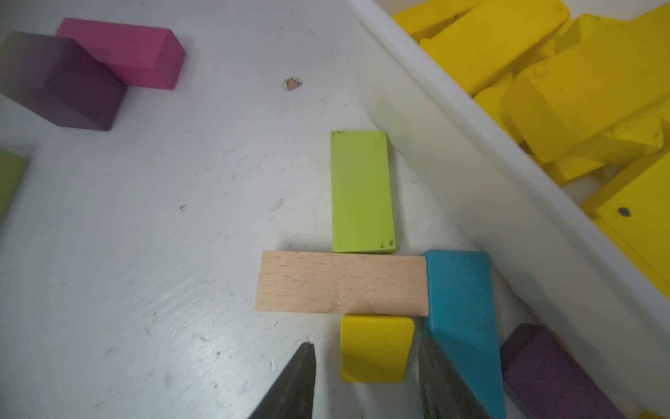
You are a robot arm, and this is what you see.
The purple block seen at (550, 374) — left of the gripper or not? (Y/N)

N

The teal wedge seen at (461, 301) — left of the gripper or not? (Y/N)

N

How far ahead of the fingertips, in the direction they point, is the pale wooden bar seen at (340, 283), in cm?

1.5 centimeters

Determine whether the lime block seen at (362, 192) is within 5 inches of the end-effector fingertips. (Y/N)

Y

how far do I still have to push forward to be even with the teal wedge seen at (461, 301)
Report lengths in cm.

1.0 centimeters

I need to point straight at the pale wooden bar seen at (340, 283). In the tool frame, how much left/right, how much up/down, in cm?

left 0.9 centimeters, up 2.1 centimeters

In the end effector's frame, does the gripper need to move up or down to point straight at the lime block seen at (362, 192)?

up

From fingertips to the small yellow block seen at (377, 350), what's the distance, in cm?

0.7 centimeters

